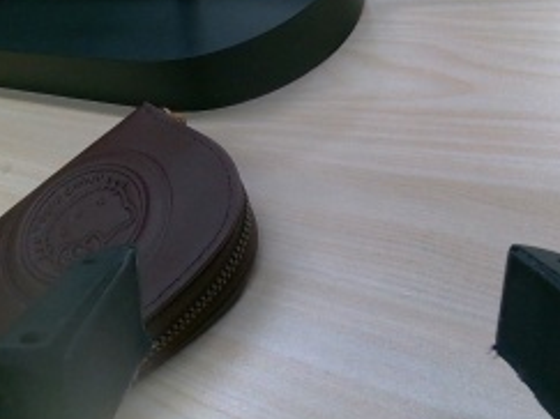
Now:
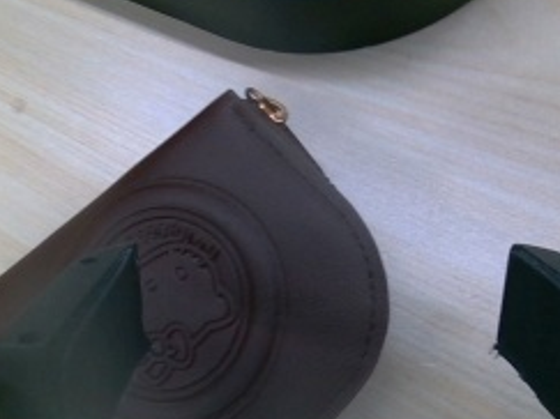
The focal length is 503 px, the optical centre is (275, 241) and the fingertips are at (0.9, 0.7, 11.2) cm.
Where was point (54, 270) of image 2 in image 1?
[8, 229]
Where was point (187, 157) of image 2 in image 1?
[113, 140]
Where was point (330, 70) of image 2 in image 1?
[225, 115]
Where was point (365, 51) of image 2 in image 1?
[248, 103]
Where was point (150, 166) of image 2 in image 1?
[87, 153]
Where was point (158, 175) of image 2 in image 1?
[91, 154]
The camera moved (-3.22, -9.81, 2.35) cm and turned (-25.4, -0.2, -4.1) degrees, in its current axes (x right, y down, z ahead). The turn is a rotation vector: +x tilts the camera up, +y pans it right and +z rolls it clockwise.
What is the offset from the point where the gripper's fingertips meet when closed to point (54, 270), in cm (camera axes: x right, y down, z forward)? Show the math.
Same point in image 1: (8, 229)
Lens distortion: small
Corrected for the turn = (8, 229) rotated by (25.4, 0.2, 4.1) degrees = (-14, -35)
Shift in y = -35 - 270 = -305 px
Pixels from centre = -35 - 241 = -276 px
Depth = (focal length · move down - pixels from centre · move ahead) / shift = (503 · (-9.81) - (-276) · 2.35) / (-305) = (-4934.43 - (-648.6)) / (-305) = -4285.83 / (-305) = 14.1 cm
Right of the camera = (x - centre x) · depth / focal length = (54 - 275) · 14.1 / 503 = -6.2 cm
Down from the camera = (y - centre y) · depth / focal length = (270 - 241) · 14.1 / 503 = 0.8 cm
Offset = (right, down, depth) - fingertips = (-6.2, 0.8, 14.1) - (0.9, 0.7, 11.2) = (-7.1, 0.1, 2.9) cm
Is that point where the fingertips would close? no
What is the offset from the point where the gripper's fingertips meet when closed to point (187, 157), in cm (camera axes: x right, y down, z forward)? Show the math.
Same point in image 1: (113, 140)
Lens distortion: small
Corrected for the turn = (113, 140) rotated by (25.4, 0.2, 4.1) degrees = (97, -150)
Shift in y = -150 - 157 = -307 px
Pixels from centre = -150 - 241 = -391 px
Depth = (focal length · move down - pixels from centre · move ahead) / shift = (503 · (-9.81) - (-391) · 2.35) / (-307) = (-4934.43 - (-918.85)) / (-307) = -4015.58 / (-307) = 13.1 cm
Right of the camera = (x - centre x) · depth / focal length = (187 - 275) · 13.1 / 503 = -2.3 cm
Down from the camera = (y - centre y) · depth / focal length = (157 - 241) · 13.1 / 503 = -2.2 cm
Offset = (right, down, depth) - fingertips = (-2.3, -2.2, 13.1) - (0.9, 0.7, 11.2) = (-3.2, -2.9, 1.9) cm
Is that point where the fingertips would close? no
